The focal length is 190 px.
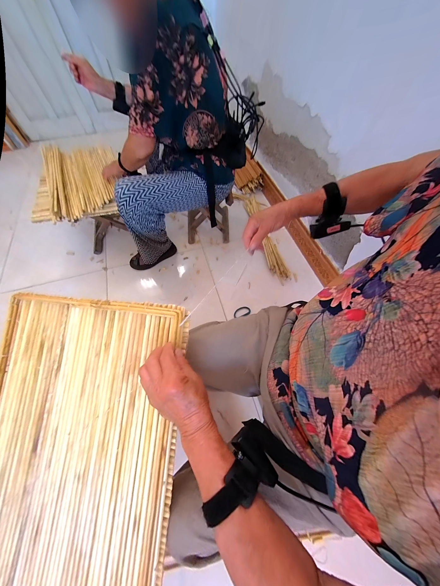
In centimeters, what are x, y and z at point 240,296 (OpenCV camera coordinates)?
(9.3, 1.8, 88.2)

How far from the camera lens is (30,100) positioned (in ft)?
3.956

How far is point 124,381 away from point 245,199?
1136mm

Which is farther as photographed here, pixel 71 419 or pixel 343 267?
pixel 343 267

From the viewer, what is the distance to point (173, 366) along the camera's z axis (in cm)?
26.9

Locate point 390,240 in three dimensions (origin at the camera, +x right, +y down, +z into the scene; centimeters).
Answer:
(17.8, -5.5, 20.1)

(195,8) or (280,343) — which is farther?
(195,8)

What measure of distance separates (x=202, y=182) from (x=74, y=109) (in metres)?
1.347

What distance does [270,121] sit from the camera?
0.903 m

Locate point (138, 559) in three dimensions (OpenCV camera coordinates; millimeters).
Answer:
(-112, 369, 266)

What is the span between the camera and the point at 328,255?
2.640 ft

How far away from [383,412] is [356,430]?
3.1 centimetres

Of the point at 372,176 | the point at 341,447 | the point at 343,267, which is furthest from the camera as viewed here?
the point at 343,267

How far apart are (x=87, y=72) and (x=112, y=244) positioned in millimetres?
629

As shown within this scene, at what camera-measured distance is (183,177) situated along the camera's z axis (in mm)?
671

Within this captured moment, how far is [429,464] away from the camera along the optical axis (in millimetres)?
120

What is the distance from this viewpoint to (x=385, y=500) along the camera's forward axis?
0.465ft

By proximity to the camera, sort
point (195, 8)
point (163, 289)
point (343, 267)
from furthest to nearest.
point (163, 289), point (343, 267), point (195, 8)

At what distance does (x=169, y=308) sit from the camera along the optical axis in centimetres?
33.4

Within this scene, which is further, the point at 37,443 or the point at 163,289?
the point at 163,289

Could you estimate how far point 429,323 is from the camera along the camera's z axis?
0.137 m

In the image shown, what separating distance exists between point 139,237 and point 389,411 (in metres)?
0.803

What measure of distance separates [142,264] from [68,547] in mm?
813
